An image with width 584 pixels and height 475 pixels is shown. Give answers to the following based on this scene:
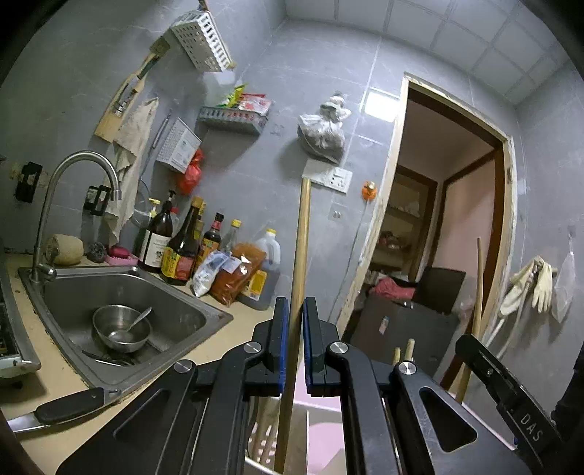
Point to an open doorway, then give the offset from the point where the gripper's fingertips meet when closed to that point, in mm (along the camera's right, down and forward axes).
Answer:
[438, 219], offset (1375, -286, 1661)

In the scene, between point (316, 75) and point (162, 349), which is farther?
point (316, 75)

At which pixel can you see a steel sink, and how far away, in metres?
[175, 292], 0.541 metres

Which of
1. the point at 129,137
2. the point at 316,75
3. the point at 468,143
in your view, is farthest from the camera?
the point at 468,143

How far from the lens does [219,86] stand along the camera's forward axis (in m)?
0.74

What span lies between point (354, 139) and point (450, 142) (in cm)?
147.5

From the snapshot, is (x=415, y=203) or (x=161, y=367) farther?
(x=415, y=203)

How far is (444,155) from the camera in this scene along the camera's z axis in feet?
5.58

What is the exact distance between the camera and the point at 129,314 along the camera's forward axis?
477 mm

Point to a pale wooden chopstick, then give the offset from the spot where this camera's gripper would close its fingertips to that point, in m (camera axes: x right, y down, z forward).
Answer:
(300, 256), offset (0.005, -0.029, 0.008)

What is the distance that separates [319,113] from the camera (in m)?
0.74

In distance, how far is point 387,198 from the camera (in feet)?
2.57

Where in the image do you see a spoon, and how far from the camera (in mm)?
(137, 320), 472 mm

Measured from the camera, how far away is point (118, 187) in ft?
0.98

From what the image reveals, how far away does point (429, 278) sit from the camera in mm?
1448

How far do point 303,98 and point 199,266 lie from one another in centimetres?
77.7

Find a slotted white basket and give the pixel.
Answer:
[263,444]

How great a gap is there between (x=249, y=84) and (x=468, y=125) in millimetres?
1203

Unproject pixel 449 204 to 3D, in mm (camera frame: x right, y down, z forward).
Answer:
(1419, -385, 1656)

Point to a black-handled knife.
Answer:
[69,406]

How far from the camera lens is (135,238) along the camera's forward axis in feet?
2.03

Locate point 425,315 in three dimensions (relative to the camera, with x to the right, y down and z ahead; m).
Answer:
(0.758, 0.395, 1.078)

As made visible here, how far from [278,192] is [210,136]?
405mm
